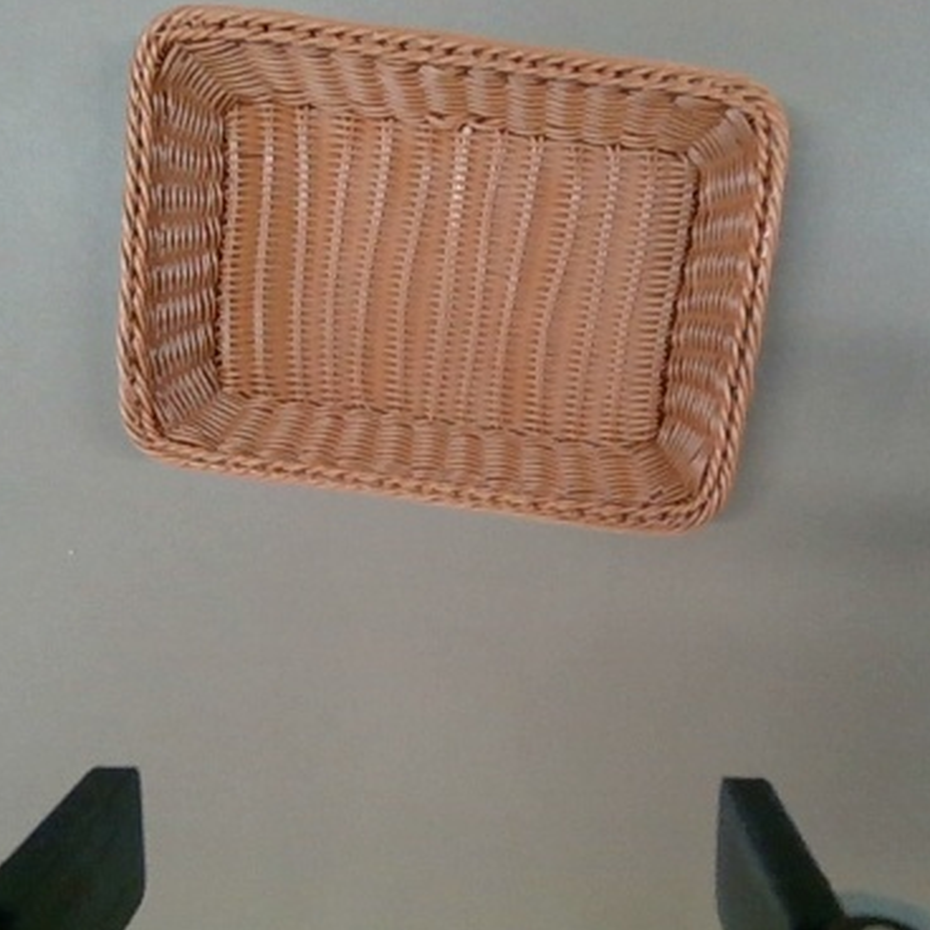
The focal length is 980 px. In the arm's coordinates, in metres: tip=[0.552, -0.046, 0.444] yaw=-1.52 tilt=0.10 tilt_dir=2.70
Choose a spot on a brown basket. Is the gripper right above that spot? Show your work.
Brown basket: at (461, 271)
Going straight down, the gripper lands at: (511, 437)
Gap right in the image: about -0.027 m
Gap up in the image: about 0.098 m
Image right, in the arm's axes = (cos(yaw), sin(yaw)) = (cos(-1.52), sin(-1.52)) = (0.051, -0.999)
Image up, in the arm's axes = (-sin(yaw), cos(yaw)) = (0.999, 0.051)
Move = gap right * image right + gap up * image up = -0.027 * (0.051, -0.999) + 0.098 * (0.999, 0.051) = (0.097, 0.032) m
Goal = tip + move = (0.552, -0.046) + (0.097, 0.032) = (0.649, -0.014) m
Distance to move = sqrt(0.097^2 + 0.032^2) = 0.102 m
Lined up (within 0.02 m)? 0.102 >= 0.02, so no
